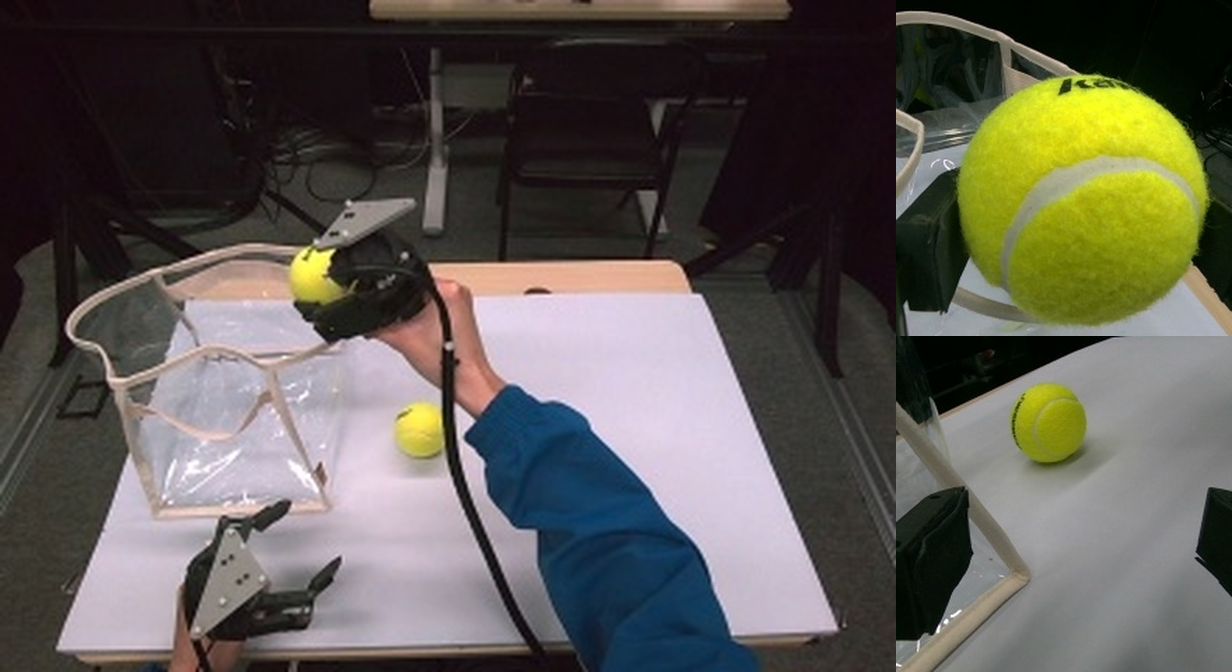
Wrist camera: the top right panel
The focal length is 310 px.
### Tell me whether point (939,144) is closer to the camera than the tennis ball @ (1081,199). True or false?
false

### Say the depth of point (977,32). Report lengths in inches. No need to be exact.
11 in

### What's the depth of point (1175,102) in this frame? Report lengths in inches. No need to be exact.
61 in

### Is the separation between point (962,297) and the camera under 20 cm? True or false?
true

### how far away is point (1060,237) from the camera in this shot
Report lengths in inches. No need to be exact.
2 in

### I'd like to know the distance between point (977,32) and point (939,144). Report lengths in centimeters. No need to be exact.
19 cm

